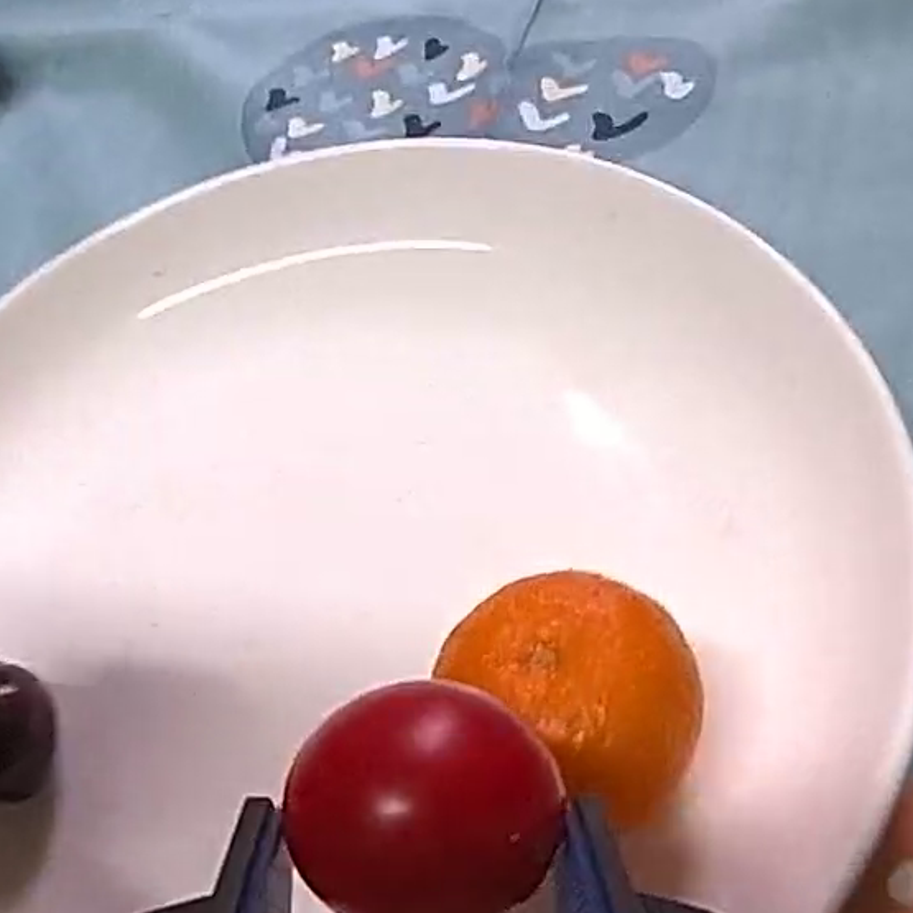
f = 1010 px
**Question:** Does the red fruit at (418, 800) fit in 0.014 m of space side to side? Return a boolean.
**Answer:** False

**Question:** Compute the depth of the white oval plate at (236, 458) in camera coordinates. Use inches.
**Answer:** 9.7 in

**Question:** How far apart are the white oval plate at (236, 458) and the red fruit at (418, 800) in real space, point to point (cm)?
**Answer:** 15.6 cm

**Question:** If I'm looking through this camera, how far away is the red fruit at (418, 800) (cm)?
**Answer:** 10.7 cm

